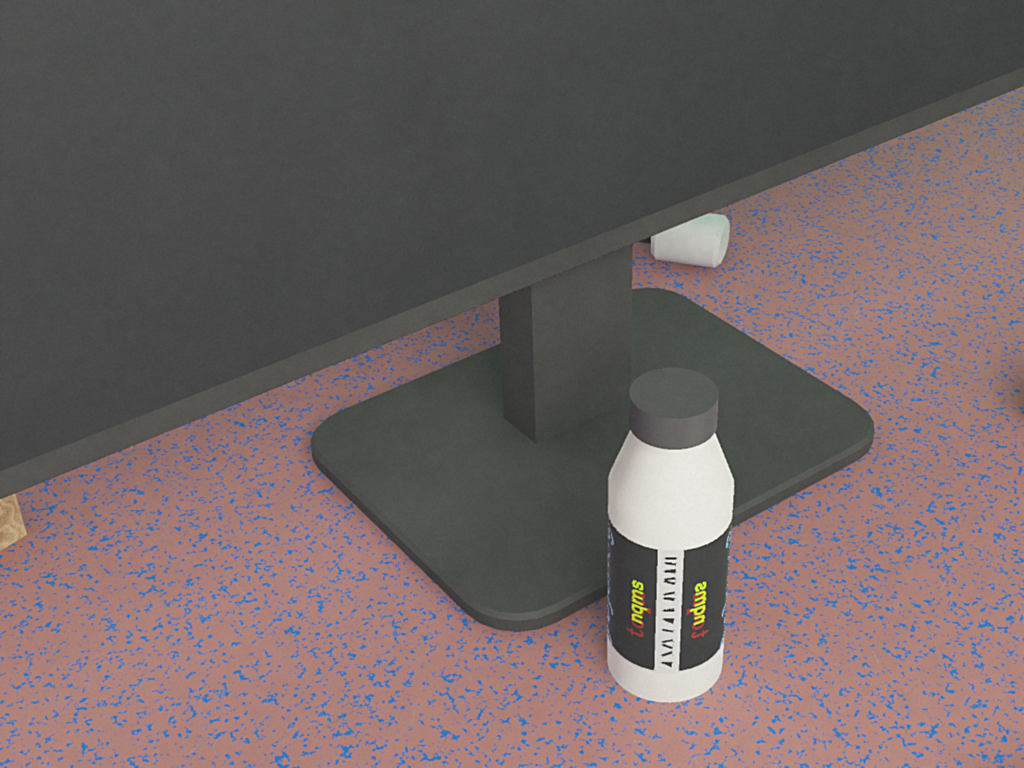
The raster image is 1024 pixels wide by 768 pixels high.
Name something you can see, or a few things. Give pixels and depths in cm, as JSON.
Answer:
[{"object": "monitor", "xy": [422, 203], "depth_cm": 56.7}, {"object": "bottle", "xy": [669, 540], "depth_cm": 52.0}]

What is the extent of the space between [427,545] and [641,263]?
26.5cm

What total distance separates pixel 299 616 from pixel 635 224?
0.704 feet

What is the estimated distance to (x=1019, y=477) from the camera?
667 millimetres

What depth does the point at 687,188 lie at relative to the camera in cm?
65.0

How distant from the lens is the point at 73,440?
52.3 cm

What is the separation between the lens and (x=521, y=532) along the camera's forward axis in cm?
63.2

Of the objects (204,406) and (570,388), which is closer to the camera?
(204,406)

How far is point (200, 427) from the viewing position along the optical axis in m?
0.72

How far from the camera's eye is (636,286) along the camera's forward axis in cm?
81.0

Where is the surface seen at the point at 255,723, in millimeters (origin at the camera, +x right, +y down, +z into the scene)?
(-95, 126, 563)

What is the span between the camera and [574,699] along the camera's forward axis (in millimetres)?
568

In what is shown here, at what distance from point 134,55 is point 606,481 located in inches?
11.21

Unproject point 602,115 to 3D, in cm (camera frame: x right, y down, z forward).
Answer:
(3.6, -10.7, 60.1)

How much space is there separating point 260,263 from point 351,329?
0.05 m

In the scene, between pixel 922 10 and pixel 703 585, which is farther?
pixel 922 10

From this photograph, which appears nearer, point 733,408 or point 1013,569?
point 1013,569

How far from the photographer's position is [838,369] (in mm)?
740
